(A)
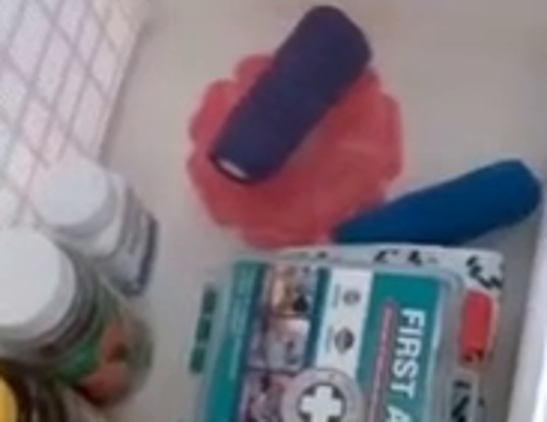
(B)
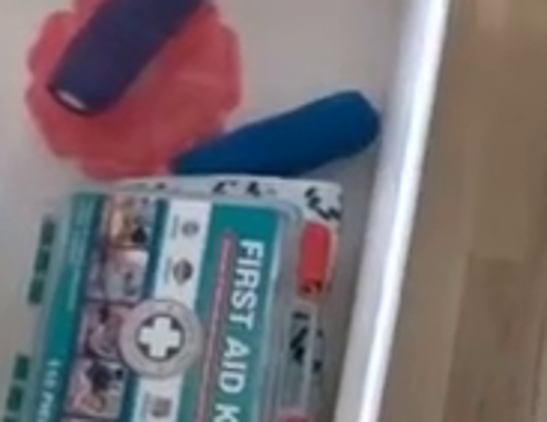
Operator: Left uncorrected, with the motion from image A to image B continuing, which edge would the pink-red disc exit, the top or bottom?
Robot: top
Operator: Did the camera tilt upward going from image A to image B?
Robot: no
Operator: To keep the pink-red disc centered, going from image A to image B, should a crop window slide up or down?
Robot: up
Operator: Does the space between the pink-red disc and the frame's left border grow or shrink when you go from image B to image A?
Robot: grow
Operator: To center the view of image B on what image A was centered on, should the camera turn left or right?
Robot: left
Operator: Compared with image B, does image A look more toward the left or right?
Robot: left
